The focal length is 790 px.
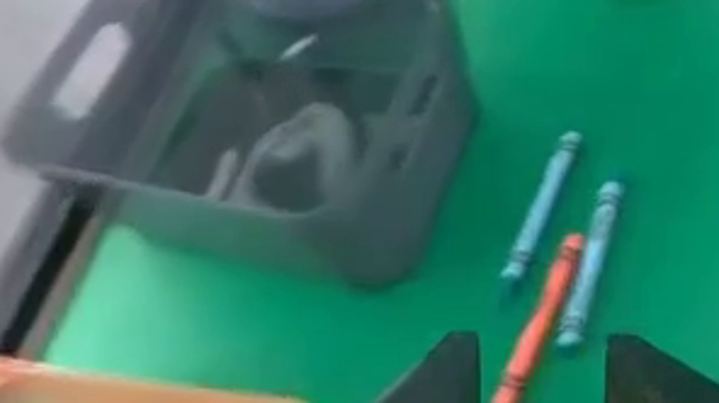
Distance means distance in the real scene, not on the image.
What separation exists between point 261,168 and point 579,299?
0.195 metres

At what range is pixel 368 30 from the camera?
0.415m

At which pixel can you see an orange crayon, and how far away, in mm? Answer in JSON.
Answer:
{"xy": [525, 333], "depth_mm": 320}

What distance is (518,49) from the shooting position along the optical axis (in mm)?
410

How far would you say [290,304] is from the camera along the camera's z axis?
0.383 meters

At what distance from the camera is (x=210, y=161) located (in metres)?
0.455

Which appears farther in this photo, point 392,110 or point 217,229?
point 217,229

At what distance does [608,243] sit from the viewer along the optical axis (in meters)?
0.330

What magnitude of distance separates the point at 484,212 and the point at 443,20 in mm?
90

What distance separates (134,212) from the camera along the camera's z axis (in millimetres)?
384

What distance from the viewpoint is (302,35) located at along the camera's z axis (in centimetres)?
45.0

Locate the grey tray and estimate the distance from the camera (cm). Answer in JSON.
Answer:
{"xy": [273, 151], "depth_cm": 43.9}

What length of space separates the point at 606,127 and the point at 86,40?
0.269 metres

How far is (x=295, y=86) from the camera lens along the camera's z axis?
460 mm

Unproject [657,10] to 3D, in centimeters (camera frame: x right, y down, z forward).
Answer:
(15.2, -9.8, 38.7)

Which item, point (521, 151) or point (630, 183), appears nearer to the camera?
point (630, 183)

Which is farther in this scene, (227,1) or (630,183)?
(227,1)

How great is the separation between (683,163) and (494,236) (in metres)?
0.092

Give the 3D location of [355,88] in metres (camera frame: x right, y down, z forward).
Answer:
(0.000, -0.062, 0.440)
